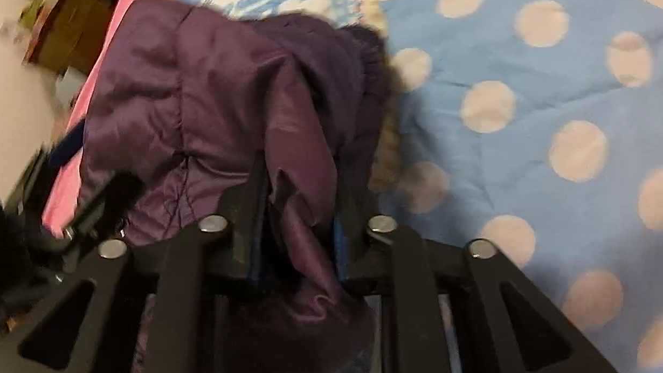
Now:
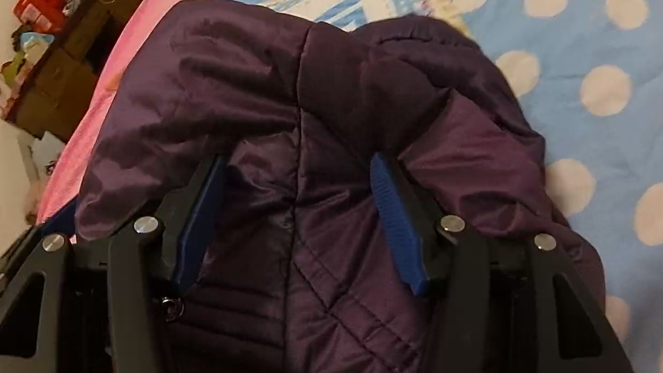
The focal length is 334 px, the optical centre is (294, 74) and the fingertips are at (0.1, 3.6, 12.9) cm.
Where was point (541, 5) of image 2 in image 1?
[455, 2]
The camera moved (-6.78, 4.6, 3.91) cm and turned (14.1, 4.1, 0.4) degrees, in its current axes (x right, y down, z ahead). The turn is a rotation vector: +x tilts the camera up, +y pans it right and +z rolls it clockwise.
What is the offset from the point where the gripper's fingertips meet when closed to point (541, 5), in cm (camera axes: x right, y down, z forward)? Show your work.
Same point in image 1: (455, 2)
Lens distortion: too large to triangulate
Depth by eye: about 16.5 cm
Right of the camera: about 15.7 cm
Down from the camera: about -4.4 cm
From the fingertips = (right, down, depth) - fingertips = (15.7, -4.4, 16.5) - (0.1, 3.6, 12.9) = (15.6, -8.0, 3.6) cm
Between the fingers? no
